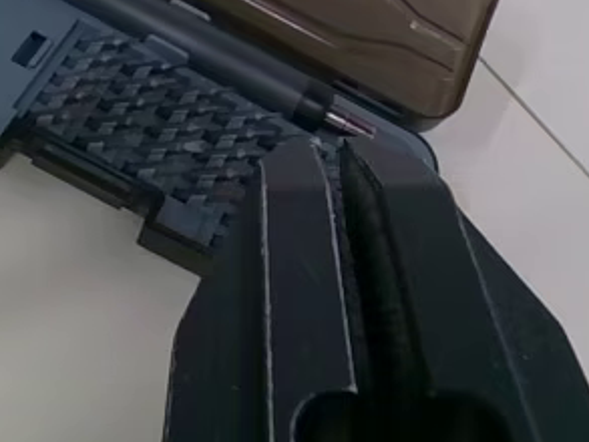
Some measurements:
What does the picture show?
A dark gripper is positioned over an open plastic case holding a slim dark tool with a shiny metal end.

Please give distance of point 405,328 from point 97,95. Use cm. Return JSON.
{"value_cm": 18.9}

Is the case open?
Yes, it's open.

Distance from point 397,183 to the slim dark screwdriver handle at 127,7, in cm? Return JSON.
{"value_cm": 19.5}

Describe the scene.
A dark gripper with worn, pale edges reaches up from the bottom of the view. Beyond its tips is an open dark plastic case with a woven-looking textured interior, a slim dark cylindrical tool with a metallic end, and a brownish translucent lid. The case rests on a pale surface with a thin dark line at the right.

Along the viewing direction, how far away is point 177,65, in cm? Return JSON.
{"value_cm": 25.1}

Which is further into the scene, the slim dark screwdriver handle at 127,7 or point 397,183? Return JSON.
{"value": "slim dark screwdriver handle at 127,7"}

